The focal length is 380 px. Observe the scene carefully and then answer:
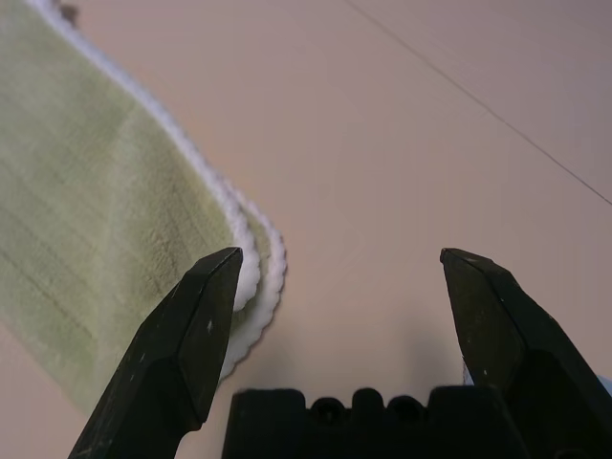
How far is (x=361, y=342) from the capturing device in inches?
7.19

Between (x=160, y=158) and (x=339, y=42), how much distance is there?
0.658 feet

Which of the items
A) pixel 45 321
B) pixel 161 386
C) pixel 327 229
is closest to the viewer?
pixel 161 386

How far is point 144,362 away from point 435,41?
1.320 feet

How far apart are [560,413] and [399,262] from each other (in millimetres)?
145

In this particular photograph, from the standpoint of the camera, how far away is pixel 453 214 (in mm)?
247

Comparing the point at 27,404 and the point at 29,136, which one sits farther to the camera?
the point at 29,136

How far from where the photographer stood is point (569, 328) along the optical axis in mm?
224

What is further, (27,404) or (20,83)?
(20,83)

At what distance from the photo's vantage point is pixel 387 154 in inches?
10.25

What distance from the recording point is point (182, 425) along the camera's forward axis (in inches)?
3.27

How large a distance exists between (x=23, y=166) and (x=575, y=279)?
32.7 cm

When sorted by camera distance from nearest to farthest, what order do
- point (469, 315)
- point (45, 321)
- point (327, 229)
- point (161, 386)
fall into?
point (161, 386) < point (469, 315) < point (45, 321) < point (327, 229)

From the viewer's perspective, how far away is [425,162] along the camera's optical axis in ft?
0.876

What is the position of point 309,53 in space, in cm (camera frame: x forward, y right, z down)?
(29.9, 0.6, -14.4)

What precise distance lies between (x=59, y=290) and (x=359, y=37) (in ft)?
1.004

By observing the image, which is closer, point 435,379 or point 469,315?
point 469,315

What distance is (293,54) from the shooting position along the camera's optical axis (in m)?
0.291

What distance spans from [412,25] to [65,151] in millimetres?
343

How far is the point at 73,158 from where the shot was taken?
0.616ft

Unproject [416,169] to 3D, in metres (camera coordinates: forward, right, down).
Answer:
(0.260, 0.079, -0.044)

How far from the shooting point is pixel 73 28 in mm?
231

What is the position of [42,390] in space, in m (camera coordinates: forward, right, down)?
(0.139, -0.097, 0.058)
